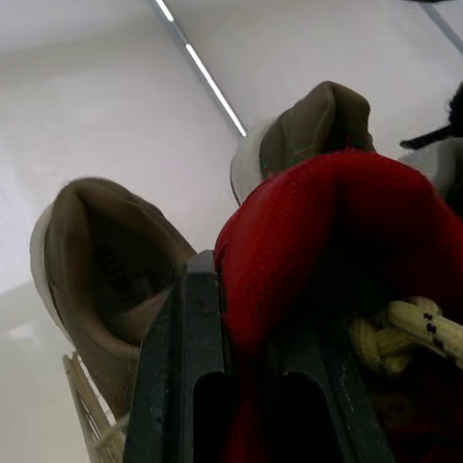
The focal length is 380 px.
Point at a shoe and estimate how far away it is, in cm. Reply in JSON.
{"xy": [328, 121], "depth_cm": 22.7}
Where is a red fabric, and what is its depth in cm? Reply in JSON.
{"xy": [368, 198], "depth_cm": 6.8}
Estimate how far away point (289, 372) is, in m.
0.059
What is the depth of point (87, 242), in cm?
18.7
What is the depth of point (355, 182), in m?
0.067
